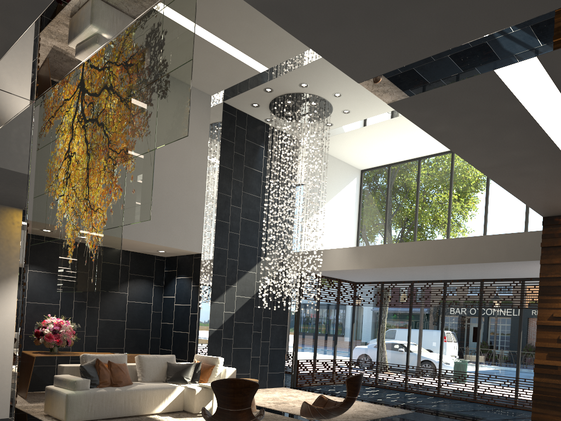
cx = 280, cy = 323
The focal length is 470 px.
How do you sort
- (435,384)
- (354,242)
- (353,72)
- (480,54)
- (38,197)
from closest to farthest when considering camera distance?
(480,54) < (353,72) < (38,197) < (435,384) < (354,242)

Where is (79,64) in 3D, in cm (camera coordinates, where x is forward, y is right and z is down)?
(259, -110, -142)

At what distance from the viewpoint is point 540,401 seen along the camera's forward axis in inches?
199

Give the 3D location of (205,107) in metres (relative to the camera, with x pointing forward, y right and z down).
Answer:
(9.31, -1.47, -4.26)

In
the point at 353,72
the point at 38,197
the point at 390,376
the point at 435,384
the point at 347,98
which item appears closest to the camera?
the point at 353,72

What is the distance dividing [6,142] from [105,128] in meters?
1.59

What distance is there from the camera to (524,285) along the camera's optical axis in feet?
33.0

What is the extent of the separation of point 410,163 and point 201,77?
5.91 meters

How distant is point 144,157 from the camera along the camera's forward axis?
152 inches

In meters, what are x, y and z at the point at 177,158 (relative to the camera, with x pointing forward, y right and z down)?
(8.88, -1.94, -3.11)

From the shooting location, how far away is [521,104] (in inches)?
107

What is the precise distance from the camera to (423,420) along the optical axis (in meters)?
8.03

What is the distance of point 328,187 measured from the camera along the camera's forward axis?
12167mm

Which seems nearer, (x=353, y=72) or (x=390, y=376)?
(x=353, y=72)

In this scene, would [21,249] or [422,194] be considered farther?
[422,194]

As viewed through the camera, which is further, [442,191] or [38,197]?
[442,191]

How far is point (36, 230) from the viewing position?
5.51 meters

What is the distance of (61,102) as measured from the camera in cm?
518

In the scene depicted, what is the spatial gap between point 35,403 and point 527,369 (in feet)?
31.0

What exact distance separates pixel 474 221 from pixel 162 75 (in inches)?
355

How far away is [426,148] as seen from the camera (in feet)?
37.3

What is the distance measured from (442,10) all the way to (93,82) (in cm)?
379

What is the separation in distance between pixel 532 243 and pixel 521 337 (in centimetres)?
291
